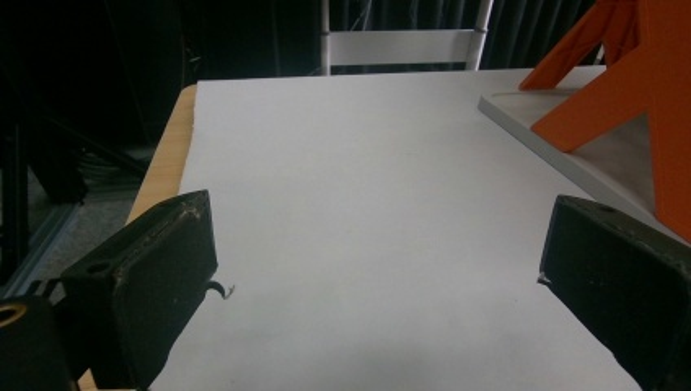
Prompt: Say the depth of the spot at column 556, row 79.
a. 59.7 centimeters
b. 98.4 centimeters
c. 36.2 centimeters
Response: c.

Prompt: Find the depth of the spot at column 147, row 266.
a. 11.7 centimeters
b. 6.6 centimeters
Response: b.

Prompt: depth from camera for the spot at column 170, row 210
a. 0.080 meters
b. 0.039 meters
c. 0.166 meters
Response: a.

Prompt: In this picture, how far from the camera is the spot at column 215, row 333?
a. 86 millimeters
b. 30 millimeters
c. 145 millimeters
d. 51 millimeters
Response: c.

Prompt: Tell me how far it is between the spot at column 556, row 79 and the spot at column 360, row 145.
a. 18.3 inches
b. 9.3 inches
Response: b.

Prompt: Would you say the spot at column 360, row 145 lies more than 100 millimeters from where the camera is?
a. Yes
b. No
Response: a.

